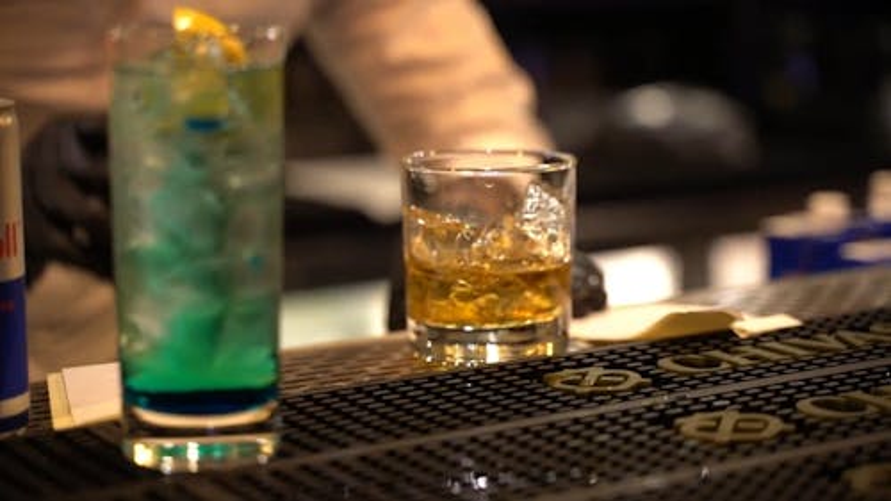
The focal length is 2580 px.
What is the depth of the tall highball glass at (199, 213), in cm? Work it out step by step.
Endpoints: (196, 11), (190, 469)
True size: about 17.4 cm
Apparent size = sqrt((196 - 190)^2 + (469 - 11)^2) = 458 px
Distance from the camera = focal length * true size / apparent size = 2580 * 17.4 / 458 = 98.0 cm
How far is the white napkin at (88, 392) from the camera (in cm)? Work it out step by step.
Endpoints: (49, 400), (121, 391)
True size: about 3.1 cm
Apparent size = sqrt((121 - 49)^2 + (400 - 391)^2) = 73 px
Distance from the camera = focal length * true size / apparent size = 2580 * 3.1 / 73 = 109.6 cm
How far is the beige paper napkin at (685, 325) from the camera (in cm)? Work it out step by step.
Endpoints: (569, 326), (795, 318)
True size: about 10.5 cm
Apparent size = sqrt((795 - 569)^2 + (326 - 318)^2) = 226 px
Distance from the camera = focal length * true size / apparent size = 2580 * 10.5 / 226 = 119.9 cm
